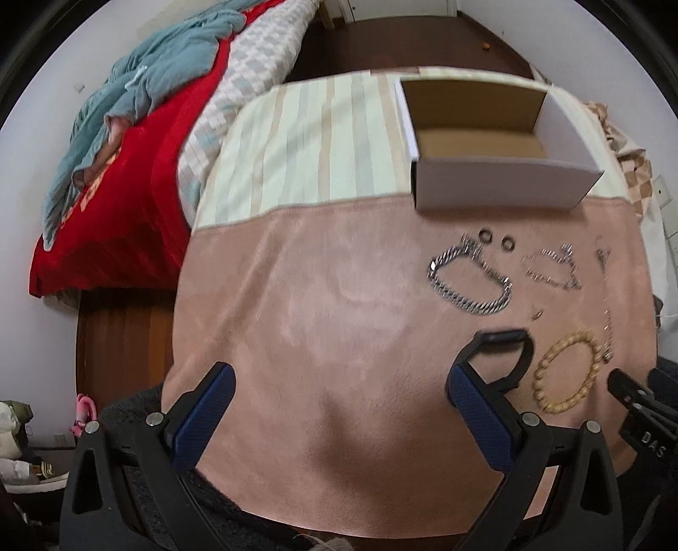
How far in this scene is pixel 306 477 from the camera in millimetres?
182

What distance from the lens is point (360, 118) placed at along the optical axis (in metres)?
0.267

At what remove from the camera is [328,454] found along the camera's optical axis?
184 millimetres

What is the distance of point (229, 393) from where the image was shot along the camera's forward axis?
10.3 cm

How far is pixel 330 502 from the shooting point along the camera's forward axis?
0.559ft

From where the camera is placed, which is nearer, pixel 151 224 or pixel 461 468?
pixel 461 468

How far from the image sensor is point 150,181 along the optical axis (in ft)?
0.935

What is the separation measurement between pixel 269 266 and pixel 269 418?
0.141m

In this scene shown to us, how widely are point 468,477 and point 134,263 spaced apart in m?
0.664

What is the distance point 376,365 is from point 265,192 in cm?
21.3

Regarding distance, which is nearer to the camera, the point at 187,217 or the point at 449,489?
the point at 449,489

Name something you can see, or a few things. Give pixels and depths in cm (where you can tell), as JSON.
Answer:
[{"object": "thin silver bracelet", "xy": [551, 267]}, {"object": "wooden bead bracelet", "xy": [568, 373]}, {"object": "table", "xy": [318, 140], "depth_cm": 27.1}, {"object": "thick silver chain bracelet", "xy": [470, 280]}, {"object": "black wristband", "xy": [502, 358], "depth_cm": 17.1}, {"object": "open white cardboard box", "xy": [500, 144], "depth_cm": 21.4}]

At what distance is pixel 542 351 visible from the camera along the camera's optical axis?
0.163 meters

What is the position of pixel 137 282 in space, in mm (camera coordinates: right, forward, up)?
(-547, 539, 12)

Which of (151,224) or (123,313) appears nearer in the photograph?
(151,224)

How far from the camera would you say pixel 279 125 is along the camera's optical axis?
0.969 feet

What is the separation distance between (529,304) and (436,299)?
0.275ft

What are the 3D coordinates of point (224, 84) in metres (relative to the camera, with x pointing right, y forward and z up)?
(-0.232, 0.359, 0.405)
